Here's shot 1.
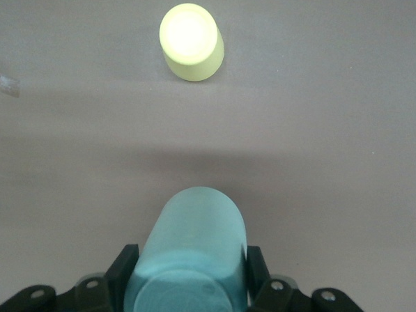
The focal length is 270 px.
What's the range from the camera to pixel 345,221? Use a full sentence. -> From the lens, pixel 345,221 is about 37.9 centimetres away.
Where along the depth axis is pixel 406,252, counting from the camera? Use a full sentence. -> Pixel 406,252 appears at a camera distance of 38.6 centimetres.
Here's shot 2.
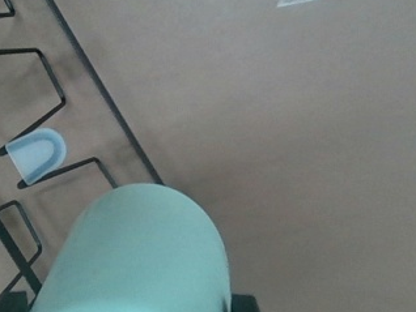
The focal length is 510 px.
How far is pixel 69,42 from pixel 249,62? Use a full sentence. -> A string stretched from pixel 69,42 to pixel 249,62 would measure 12.9 centimetres.
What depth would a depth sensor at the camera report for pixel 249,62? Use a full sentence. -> Pixel 249,62 is at a depth of 35.6 centimetres.
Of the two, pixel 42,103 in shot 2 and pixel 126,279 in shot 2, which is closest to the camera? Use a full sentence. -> Between pixel 126,279 in shot 2 and pixel 42,103 in shot 2, the nearer to the camera turns out to be pixel 126,279 in shot 2.
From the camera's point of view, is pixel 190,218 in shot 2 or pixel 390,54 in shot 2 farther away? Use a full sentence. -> Comparing pixel 390,54 in shot 2 with pixel 190,218 in shot 2, the object at greater depth is pixel 390,54 in shot 2.
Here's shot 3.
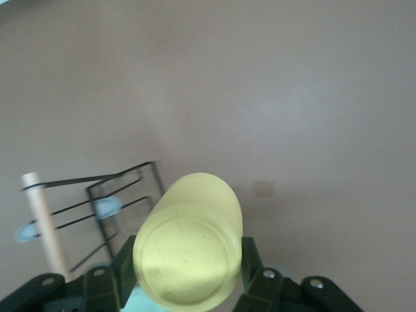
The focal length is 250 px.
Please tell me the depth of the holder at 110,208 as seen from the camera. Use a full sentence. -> The holder at 110,208 sits 26.9 centimetres from the camera.
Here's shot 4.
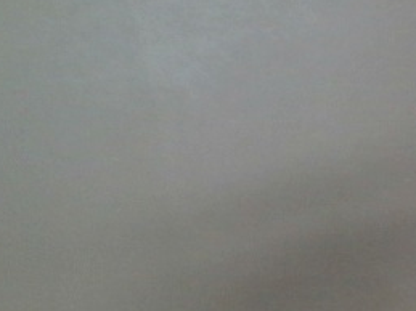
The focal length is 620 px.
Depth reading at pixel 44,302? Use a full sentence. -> Along the camera's viewing axis, pixel 44,302 is 61.5 centimetres out.
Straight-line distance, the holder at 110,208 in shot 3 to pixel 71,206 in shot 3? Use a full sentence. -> A straight line from the holder at 110,208 in shot 3 to pixel 71,206 in shot 3 would be 22.8 centimetres long.
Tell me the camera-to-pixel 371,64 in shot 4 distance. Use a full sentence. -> Looking through the camera, pixel 371,64 in shot 4 is about 56.2 centimetres away.
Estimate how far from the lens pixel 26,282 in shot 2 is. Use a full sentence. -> Looking through the camera, pixel 26,282 in shot 2 is about 39.7 centimetres away.
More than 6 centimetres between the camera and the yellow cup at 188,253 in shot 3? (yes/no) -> yes
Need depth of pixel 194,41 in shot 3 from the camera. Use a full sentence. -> The z-distance from the camera to pixel 194,41 in shot 3 is 40.0 centimetres.
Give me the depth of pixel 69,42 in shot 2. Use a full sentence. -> From the lens, pixel 69,42 in shot 2 is about 35.6 centimetres away.
